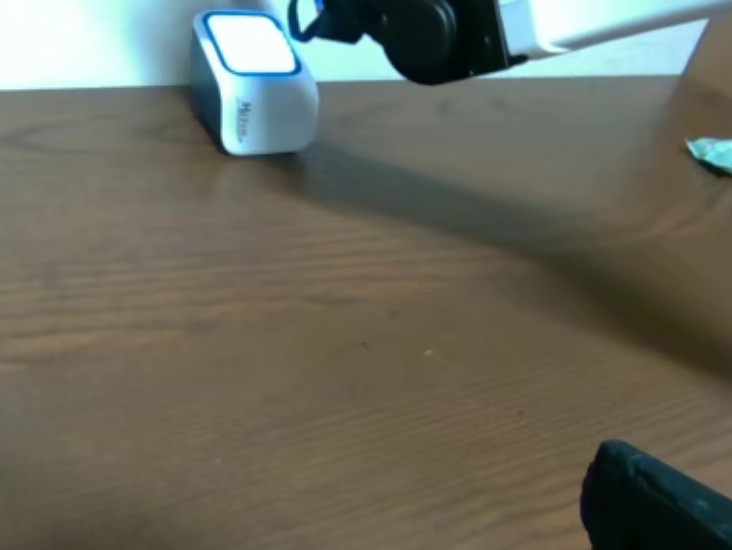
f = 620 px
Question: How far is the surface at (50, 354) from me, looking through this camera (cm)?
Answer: About 30.3 centimetres.

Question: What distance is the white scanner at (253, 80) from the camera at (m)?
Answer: About 0.484 metres.

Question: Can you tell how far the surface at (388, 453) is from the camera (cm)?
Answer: About 30.9 centimetres.

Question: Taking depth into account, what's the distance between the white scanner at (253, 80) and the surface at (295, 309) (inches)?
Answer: About 8.3 inches.

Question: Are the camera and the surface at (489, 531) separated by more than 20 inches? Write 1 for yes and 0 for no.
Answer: 0

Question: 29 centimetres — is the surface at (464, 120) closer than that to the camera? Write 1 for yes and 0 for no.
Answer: 0

